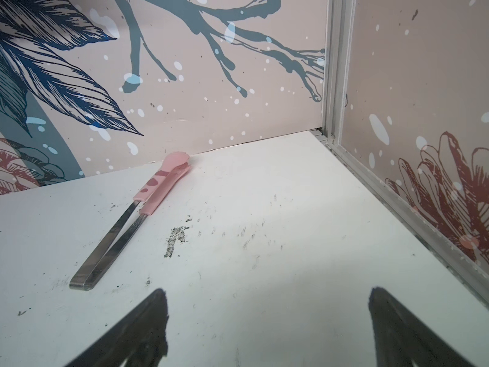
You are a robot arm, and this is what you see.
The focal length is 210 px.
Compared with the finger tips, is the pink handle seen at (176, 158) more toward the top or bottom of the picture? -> top
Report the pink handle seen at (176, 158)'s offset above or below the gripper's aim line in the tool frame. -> 0.048 meters down
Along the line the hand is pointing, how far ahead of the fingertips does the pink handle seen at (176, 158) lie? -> 0.291 meters
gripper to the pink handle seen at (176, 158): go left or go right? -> left
